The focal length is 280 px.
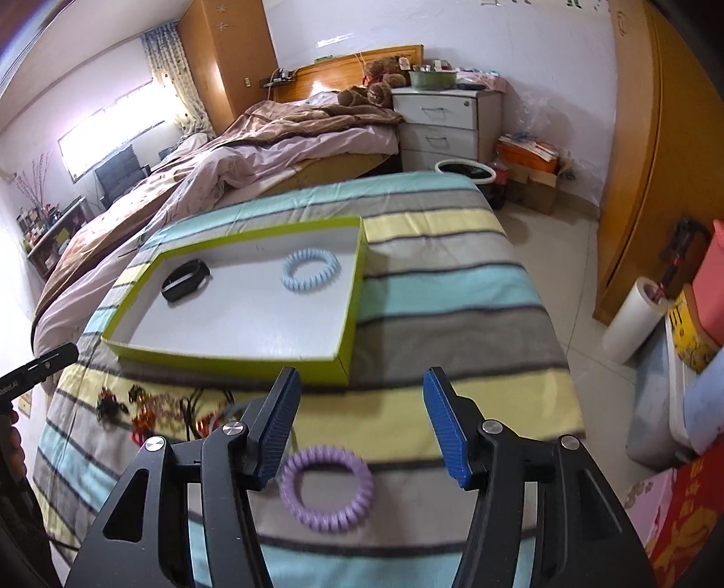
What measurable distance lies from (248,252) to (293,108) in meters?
1.74

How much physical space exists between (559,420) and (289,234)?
0.28 m

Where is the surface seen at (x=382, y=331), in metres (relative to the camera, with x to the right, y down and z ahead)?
(0.016, 0.020, 0.195)

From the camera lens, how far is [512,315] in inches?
7.14

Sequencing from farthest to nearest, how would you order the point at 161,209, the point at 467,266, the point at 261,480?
the point at 161,209 > the point at 467,266 > the point at 261,480

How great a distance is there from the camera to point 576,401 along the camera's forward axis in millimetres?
131

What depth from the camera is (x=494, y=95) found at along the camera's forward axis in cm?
89.0

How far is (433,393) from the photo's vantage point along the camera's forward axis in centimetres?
10.1

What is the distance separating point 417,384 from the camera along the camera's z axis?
0.16 metres

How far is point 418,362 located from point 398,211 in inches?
7.50

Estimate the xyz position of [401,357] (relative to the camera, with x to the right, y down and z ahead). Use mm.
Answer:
(27, 35, 179)

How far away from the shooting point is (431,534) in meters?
0.10

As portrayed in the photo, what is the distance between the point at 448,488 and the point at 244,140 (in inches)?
43.11

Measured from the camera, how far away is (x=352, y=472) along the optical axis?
133mm

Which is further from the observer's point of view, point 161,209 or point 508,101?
point 508,101

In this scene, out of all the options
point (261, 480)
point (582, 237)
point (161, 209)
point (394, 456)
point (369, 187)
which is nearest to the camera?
point (261, 480)

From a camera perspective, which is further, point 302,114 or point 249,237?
point 302,114

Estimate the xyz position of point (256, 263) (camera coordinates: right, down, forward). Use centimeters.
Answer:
(-10.9, -4.2, 27.7)

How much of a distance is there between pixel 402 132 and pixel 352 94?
0.34 meters

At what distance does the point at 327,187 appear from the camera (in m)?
0.38

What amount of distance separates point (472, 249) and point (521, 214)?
3.838ft

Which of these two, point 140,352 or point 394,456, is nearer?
point 394,456

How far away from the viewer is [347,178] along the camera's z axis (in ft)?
3.52
